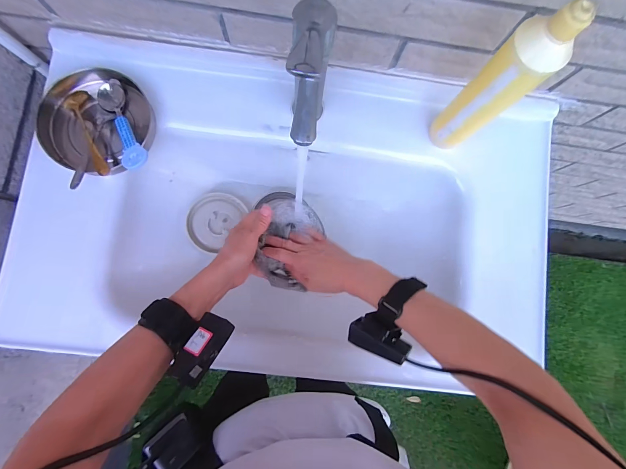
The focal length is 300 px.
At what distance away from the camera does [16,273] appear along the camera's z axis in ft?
1.423

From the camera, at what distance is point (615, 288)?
51.55 inches

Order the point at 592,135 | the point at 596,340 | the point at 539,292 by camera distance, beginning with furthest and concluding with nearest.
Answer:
the point at 596,340 → the point at 592,135 → the point at 539,292

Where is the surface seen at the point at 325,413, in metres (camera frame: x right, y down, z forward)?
(0.015, 0.223, 0.377)

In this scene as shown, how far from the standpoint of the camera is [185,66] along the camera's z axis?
0.474m

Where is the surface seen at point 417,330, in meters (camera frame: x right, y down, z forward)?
(0.118, 0.109, 0.342)

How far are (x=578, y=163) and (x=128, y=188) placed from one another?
965 millimetres

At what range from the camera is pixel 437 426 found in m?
1.248

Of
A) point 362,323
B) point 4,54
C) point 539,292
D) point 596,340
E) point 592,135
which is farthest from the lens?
point 596,340

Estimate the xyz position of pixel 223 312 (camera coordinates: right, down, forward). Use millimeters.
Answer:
(-171, 149, 579)

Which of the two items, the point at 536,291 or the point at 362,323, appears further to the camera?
the point at 536,291

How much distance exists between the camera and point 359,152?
1.919ft

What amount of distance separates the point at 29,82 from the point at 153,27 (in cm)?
33.0

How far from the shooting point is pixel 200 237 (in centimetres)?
55.8

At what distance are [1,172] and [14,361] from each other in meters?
0.370

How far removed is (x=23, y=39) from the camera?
1.665 ft

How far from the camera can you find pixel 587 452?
20.2 cm

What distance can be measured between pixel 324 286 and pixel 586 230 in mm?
1584

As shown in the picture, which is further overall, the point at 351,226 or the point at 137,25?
the point at 351,226

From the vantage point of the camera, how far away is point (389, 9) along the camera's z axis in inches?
14.70

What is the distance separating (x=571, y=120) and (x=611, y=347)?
1284 millimetres

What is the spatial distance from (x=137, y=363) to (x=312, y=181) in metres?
0.427
